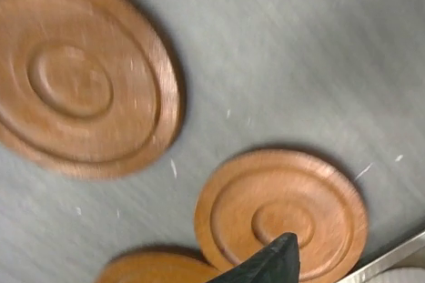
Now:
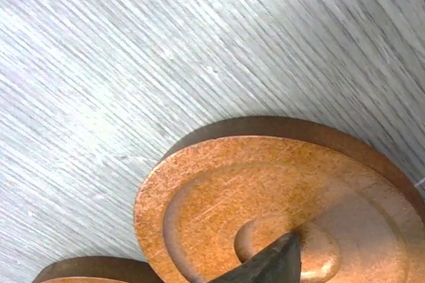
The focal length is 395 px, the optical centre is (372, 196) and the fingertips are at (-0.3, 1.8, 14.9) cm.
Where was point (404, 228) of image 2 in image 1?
[349, 202]
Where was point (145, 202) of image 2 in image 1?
[204, 194]
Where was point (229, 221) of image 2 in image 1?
[249, 207]
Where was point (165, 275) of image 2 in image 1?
[205, 246]
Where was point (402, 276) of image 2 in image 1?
[350, 236]
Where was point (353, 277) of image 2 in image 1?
[321, 241]
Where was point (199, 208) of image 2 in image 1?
[233, 200]
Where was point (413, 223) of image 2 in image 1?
[354, 198]
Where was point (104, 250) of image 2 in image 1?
[159, 238]
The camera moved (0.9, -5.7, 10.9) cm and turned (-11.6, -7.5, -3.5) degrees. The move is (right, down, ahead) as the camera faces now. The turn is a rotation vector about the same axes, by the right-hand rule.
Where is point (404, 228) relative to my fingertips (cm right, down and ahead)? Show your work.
Match in image 1: (349, 202)
Lens distortion: small
With the camera's turn undone = (349, 202) rotated by (11.6, 7.5, 3.5) degrees = (403, 121)
Parallax in y = 121 - 228 = -107 px
Pixels from centre = 121 - 196 = -75 px
Depth = (focal length * move down - pixels from centre * move ahead) / parallax = (395 * (-5.7) - (-75) * 10.9) / (-107) = (-2251.5 - (-817.5)) / (-107) = -1434 / (-107) = 13.4 cm
Right of the camera = (x - centre x) * depth / focal length = (404 - 372) * 13.4 / 395 = 1.1 cm
Down from the camera = (y - centre y) * depth / focal length = (228 - 196) * 13.4 / 395 = 1.1 cm
From the fingertips = (right, down, depth) - fingertips = (1.1, 1.1, 13.4) - (-0.3, 1.8, 14.9) = (1.4, -0.7, -1.5) cm
If I closed now, would that point be between the fingertips? maybe
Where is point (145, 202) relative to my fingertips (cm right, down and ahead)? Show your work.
Match in image 1: (204, 194)
Lens distortion: small
With the camera's turn undone = (204, 194) rotated by (11.6, 7.5, 3.5) degrees = (262, 106)
Parallax in x = 262 - 145 = 117 px
Pixels from centre = 262 - 372 = -110 px
Depth = (focal length * move right - pixels from centre * move ahead) / parallax = (395 * 0.9 - (-110) * 10.9) / 117 = (355.5 - (-1199)) / 117 = 1554.5 / 117 = 13.3 cm
Right of the camera = (x - centre x) * depth / focal length = (145 - 372) * 13.3 / 395 = -7.6 cm
Down from the camera = (y - centre y) * depth / focal length = (202 - 196) * 13.3 / 395 = 0.2 cm
From the fingertips = (right, down, depth) - fingertips = (-7.6, 0.2, 13.3) - (-0.3, 1.8, 14.9) = (-7.3, -1.6, -1.6) cm
If I closed now, would that point be between the fingertips? no
